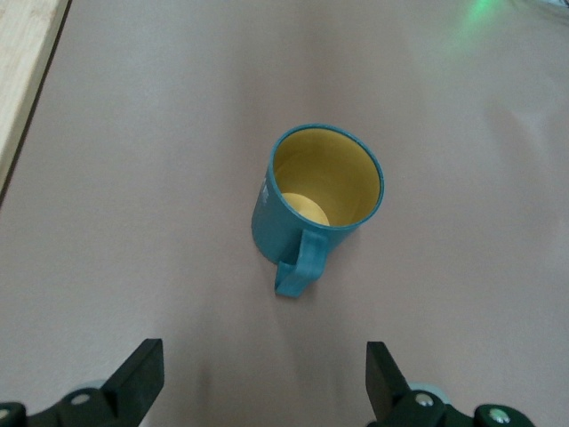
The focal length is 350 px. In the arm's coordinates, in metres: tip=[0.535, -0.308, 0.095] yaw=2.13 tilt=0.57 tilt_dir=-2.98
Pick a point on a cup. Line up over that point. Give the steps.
Cup: pixel (315, 200)
Spot straight below the gripper: (241, 357)
Error right in the image ≈ 0.061 m
Error up in the image ≈ 0.133 m
Image right, in the arm's axes = (cos(yaw), sin(yaw)) = (cos(2.13), sin(2.13)) = (-0.531, 0.848)
Image up, in the arm's axes = (-sin(yaw), cos(yaw)) = (-0.848, -0.531)
Move = error right × image right + error up × image up = 0.061 × (-0.531, 0.848) + 0.133 × (-0.848, -0.531) = (-0.145, -0.019) m
Goal = tip + move = (0.535, -0.308) + (-0.145, -0.019) = (0.390, -0.327) m
Length of the move = √((-0.145)² + (-0.019)²) = 0.146 m
Lined up before moving (within 0.02 m)? 0.146 ≥ 0.02, so no
